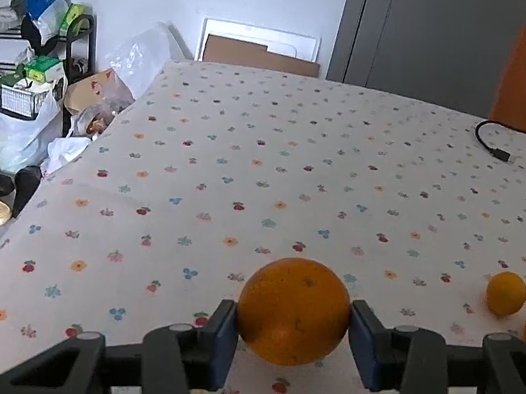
**Estimate the distance between the camera and the larger orange fruit near [295, 306].**
13.1 cm

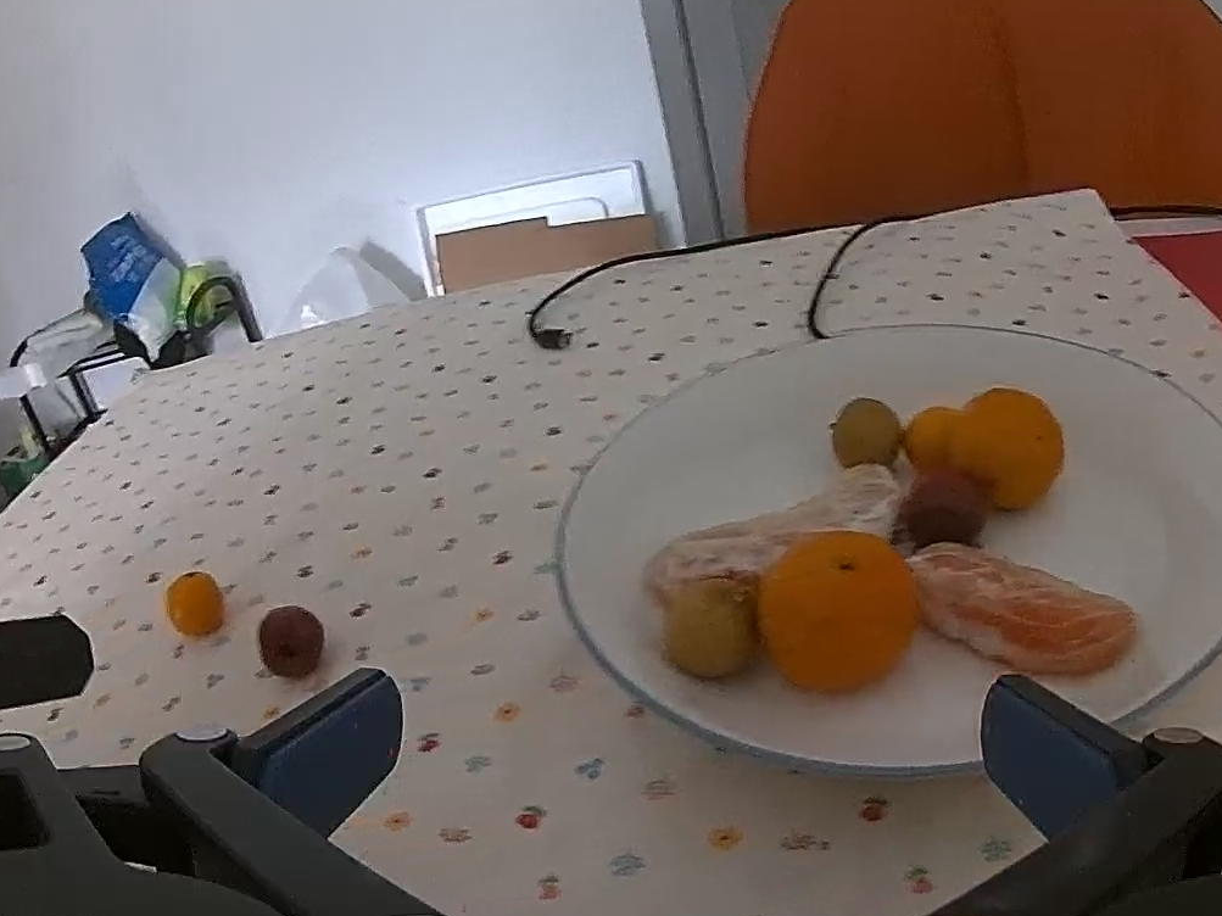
**Estimate the distance between the camera and the white plate.**
25.1 cm

